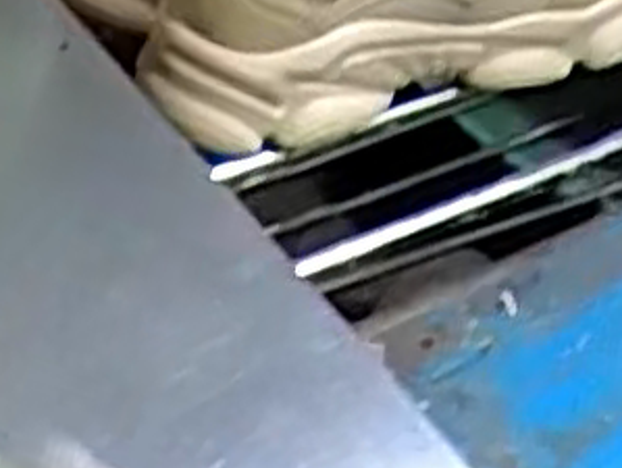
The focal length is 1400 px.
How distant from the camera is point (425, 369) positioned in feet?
1.59

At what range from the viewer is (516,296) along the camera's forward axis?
0.52 m

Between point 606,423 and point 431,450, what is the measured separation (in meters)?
0.06

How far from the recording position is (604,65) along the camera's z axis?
2.200 feet

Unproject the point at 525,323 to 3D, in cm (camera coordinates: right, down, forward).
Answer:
(7.7, 3.2, 50.6)

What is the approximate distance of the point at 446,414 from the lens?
0.47 meters

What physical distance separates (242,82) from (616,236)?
17.9 cm

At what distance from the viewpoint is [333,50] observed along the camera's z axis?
609mm

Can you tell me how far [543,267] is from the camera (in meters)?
0.52

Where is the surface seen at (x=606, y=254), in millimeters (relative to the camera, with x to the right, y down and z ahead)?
(113, 8, 537)

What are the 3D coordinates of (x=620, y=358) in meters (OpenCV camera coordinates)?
(0.109, 0.044, 0.492)

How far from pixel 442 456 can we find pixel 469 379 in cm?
4.7

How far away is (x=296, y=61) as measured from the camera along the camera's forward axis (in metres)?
0.61

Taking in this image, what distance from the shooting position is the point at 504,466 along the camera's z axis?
458mm

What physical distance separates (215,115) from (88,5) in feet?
0.46

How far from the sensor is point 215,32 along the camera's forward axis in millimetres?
636
